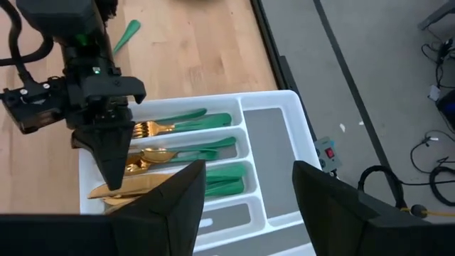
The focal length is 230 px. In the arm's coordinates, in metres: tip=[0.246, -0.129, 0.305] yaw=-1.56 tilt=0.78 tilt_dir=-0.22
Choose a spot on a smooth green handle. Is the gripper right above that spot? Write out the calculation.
Smooth green handle: pixel (215, 121)
Spot straight below the gripper: (195, 208)
Error right in the image: about 0.028 m
Error up in the image: about 0.157 m
Image right, in the arm's axes = (cos(yaw), sin(yaw)) = (cos(-1.56), sin(-1.56)) = (0.011, -1.000)
Image up, in the arm's axes = (-sin(yaw), cos(yaw)) = (1.000, 0.011)
Move = error right * image right + error up * image up = 0.028 * (0.011, -1.000) + 0.157 * (1.000, 0.011) = (0.157, -0.026) m
New position = tip + move = (0.246, -0.129) + (0.157, -0.026) = (0.403, -0.155) m
Distance to move = sqrt(0.157^2 + (-0.026)^2) = 0.159 m
Lined up (within 0.02 m)? 0.159 >= 0.02, so no
